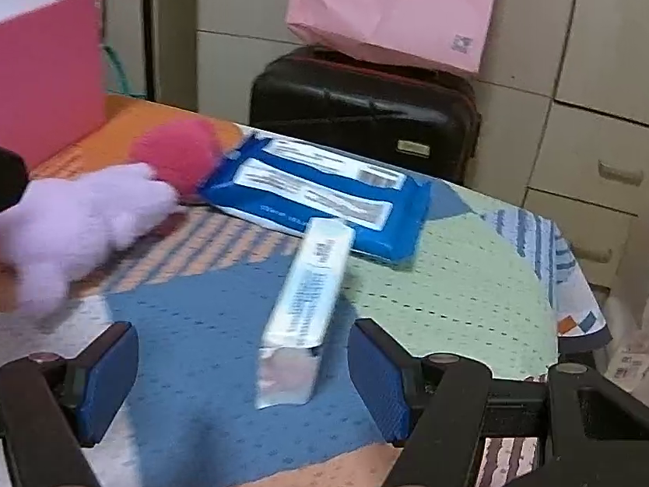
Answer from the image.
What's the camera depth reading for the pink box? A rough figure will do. 33 cm
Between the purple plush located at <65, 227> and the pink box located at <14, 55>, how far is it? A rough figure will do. 13 cm
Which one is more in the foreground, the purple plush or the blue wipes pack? the purple plush
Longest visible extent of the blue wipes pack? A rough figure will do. 13 cm
